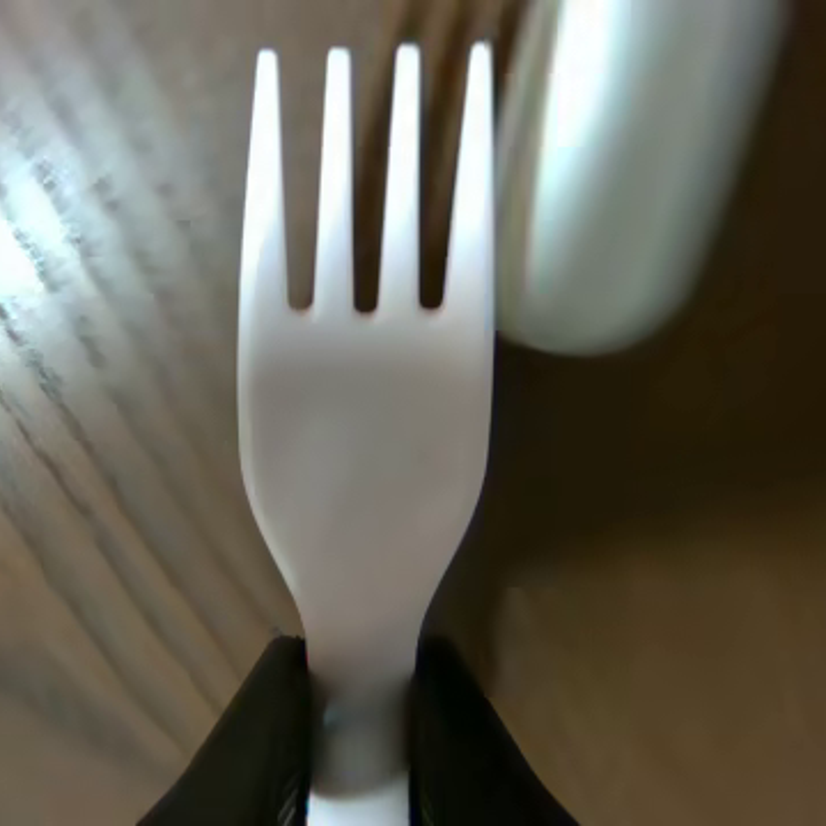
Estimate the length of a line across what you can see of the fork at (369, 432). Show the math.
Actual size: about 3.1 cm
Endpoints: (240, 431), (488, 434)
Size in pixels = sqrt((488 - 240)^2 + (434 - 431)^2) = 248 px
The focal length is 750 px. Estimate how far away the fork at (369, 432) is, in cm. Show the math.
Distance from the camera = focal length * actual size / size in pixels = 750 * 3.1 / 248 = 9.4 cm
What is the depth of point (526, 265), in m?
0.09
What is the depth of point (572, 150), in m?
0.08
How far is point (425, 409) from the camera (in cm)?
9.1
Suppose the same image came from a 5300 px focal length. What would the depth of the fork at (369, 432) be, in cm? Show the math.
Distance from the camera = focal length * actual size / size in pixels = 5300 * 3.1 / 248 = 66.2 cm
